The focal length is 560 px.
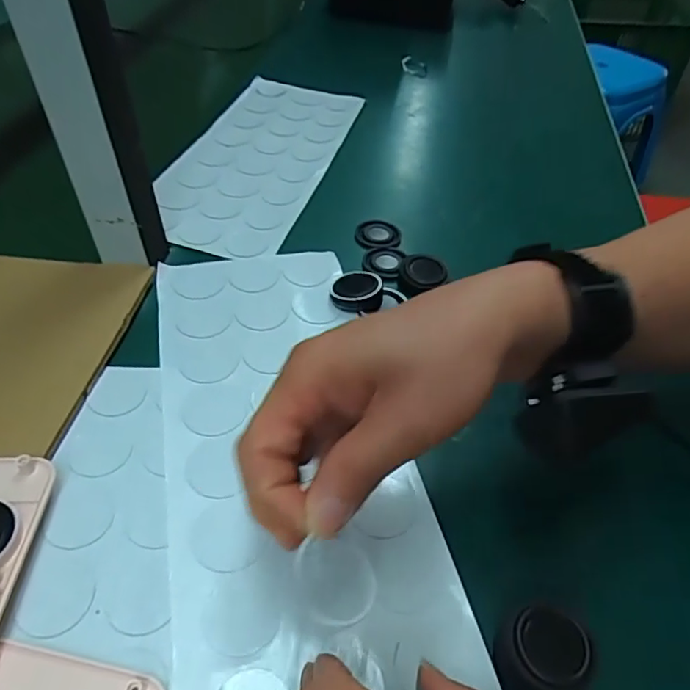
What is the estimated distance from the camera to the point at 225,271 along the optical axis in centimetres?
43.8

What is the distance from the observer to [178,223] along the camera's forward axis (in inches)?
18.53

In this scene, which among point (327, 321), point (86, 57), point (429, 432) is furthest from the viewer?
point (327, 321)

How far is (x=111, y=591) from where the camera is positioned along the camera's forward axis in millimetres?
273

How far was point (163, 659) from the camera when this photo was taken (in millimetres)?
253

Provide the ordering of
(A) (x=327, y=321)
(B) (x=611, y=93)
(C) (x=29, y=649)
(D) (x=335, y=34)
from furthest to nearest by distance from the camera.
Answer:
(B) (x=611, y=93) → (D) (x=335, y=34) → (A) (x=327, y=321) → (C) (x=29, y=649)

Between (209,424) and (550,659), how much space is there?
216 mm

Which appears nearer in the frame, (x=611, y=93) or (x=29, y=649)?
(x=29, y=649)

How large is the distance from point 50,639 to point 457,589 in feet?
0.64

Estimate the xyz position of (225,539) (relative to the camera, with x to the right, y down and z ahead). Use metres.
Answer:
(-0.062, 0.101, 0.292)

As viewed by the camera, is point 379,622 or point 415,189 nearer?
point 379,622

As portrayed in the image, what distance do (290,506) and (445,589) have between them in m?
0.11

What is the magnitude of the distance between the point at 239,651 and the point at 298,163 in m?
0.44

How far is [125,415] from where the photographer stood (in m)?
0.34

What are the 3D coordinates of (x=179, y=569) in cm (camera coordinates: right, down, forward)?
(-8.3, 11.2, 28.1)

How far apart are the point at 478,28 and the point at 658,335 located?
2.712ft

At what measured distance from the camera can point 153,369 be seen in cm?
36.7

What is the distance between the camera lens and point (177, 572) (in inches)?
11.03

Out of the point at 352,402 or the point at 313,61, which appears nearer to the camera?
the point at 352,402

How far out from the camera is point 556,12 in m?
0.95

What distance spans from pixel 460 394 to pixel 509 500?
152 mm

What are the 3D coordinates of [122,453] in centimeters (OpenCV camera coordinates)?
(-12.8, 6.3, 32.4)

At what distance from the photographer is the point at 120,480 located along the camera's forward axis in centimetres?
31.3
